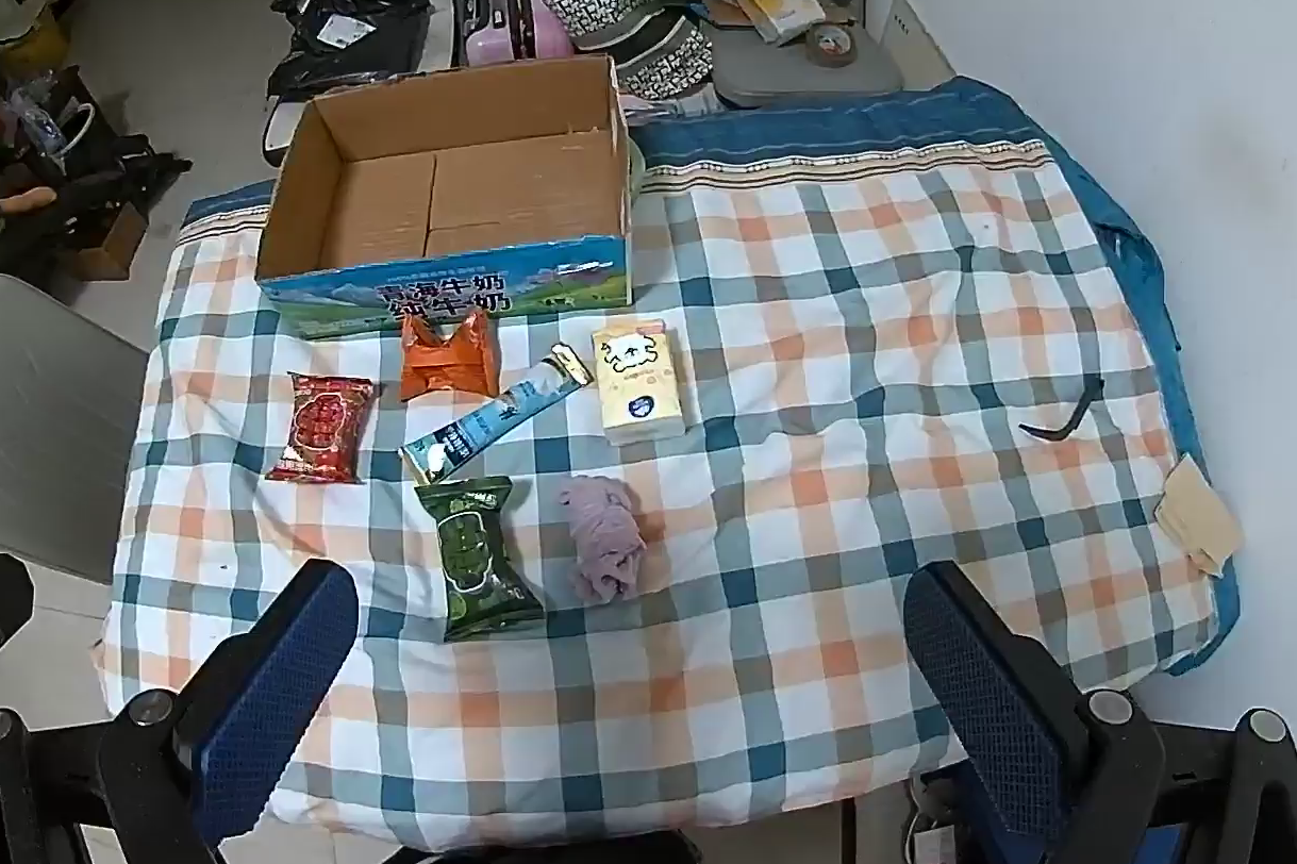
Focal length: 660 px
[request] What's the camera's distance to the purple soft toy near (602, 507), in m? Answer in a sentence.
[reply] The purple soft toy near (602, 507) has a depth from the camera of 0.503 metres.
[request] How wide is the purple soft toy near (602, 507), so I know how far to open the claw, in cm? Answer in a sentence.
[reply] The purple soft toy near (602, 507) measures 5.0 centimetres across.
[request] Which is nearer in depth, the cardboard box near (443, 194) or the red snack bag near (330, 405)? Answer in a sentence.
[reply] From the camera's viewpoint, the closer of the cardboard box near (443, 194) and the red snack bag near (330, 405) is the red snack bag.
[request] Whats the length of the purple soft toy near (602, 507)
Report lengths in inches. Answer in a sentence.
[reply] The span of the purple soft toy near (602, 507) along its longest direction is 3.7 inches.
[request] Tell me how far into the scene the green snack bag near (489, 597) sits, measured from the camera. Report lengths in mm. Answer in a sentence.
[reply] The distance from the camera to the green snack bag near (489, 597) is 449 millimetres.
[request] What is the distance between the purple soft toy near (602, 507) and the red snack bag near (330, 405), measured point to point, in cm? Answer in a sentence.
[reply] The distance from the purple soft toy near (602, 507) to the red snack bag near (330, 405) is 25.2 centimetres.
